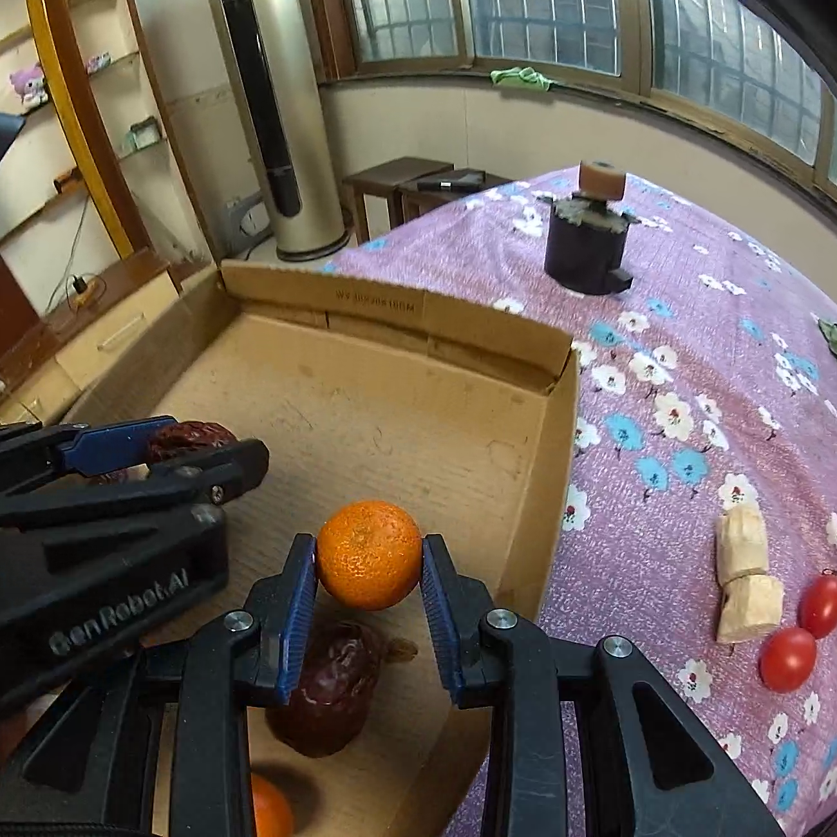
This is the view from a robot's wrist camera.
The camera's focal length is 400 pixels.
### Suppose you skip the cork except when it is farther from the camera than the orange mandarin at <367, 555>. Do you skip the cork?
A) no B) yes
A) no

### Which vertical edge of the frame is not the closest one to the cork, right or left?
A) right B) left
B) left

### If a zoomed-in crop is centered on the orange mandarin at <367, 555> and I want it on the date instead, which way do I slide the crop, right or left?
A) left B) right
A) left

### If the image were mirrored left-to-right, which side would the cork be on relative to the date, right or left?
A) right B) left
B) left

### If a hook dragged the purple flowered cloth at <696, 361> horizontally until it reached the nearer side edge of the picture, would it move right or left?
A) left B) right
B) right

